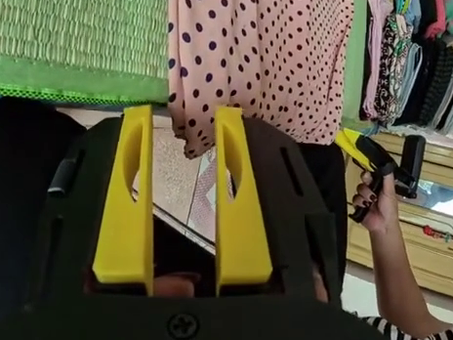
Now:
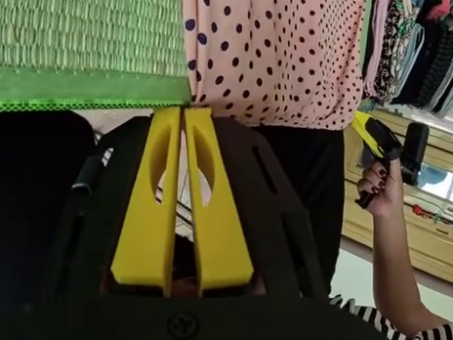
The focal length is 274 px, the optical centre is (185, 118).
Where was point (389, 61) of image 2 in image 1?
[387, 80]
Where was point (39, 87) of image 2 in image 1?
[51, 78]
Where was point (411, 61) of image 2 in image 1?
[411, 80]
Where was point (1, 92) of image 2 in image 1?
[19, 79]
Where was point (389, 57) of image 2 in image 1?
[386, 76]
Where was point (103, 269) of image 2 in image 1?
moved
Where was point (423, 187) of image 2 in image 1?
[433, 206]
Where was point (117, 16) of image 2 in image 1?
[117, 25]
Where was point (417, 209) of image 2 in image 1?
[427, 230]
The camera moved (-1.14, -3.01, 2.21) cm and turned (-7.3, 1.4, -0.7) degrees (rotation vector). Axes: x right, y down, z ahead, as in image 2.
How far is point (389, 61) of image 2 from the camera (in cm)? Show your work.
In image 1: (387, 80)
Lens distortion: too large to triangulate
Depth ~ 81.4 cm
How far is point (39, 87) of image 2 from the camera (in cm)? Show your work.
In image 1: (51, 78)
Lens distortion: too large to triangulate
Depth ~ 13.4 cm
